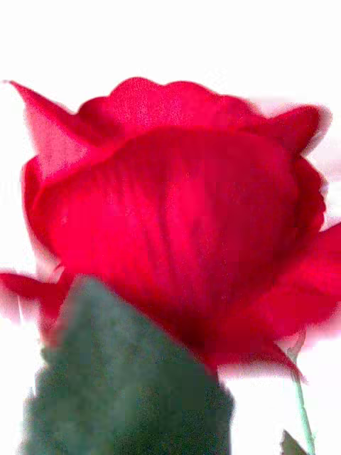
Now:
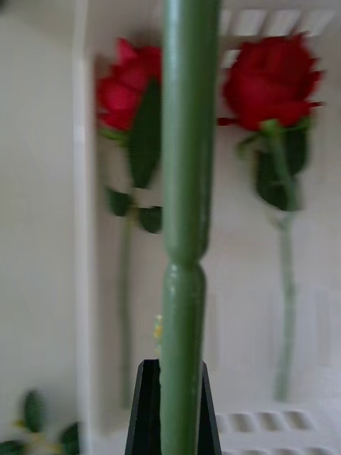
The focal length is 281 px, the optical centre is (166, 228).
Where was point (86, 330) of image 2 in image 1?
out of view
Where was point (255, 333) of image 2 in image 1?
out of view
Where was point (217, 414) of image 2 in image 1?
out of view
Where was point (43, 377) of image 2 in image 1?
out of view
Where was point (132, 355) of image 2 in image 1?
out of view
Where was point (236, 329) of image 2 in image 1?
out of view
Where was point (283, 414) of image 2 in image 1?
out of view
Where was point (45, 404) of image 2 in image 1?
out of view
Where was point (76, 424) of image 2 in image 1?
out of view
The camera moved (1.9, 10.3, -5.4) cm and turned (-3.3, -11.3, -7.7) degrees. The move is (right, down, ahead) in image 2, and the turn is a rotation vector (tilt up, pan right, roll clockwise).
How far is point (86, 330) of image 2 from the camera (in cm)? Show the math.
Same point in image 1: out of view, so can't triangulate
Depth by eye ≈ 26.7 cm
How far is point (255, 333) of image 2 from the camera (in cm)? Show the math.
Same point in image 1: out of view, so can't triangulate
Depth by eye ≈ 26.6 cm
